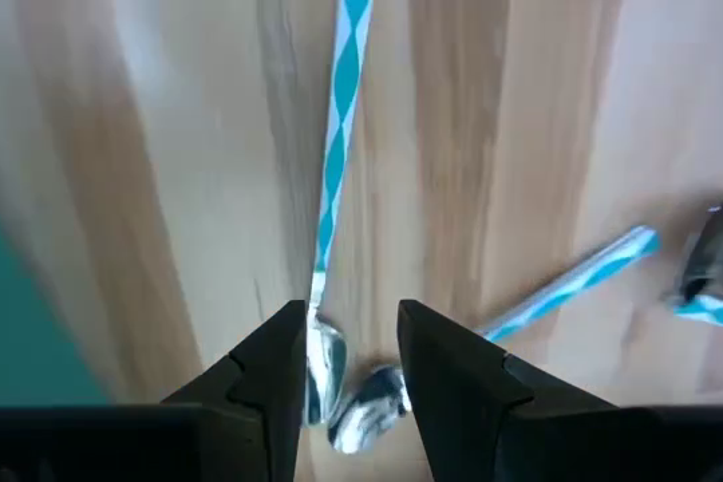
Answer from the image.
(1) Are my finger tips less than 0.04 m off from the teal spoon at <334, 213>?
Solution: nope
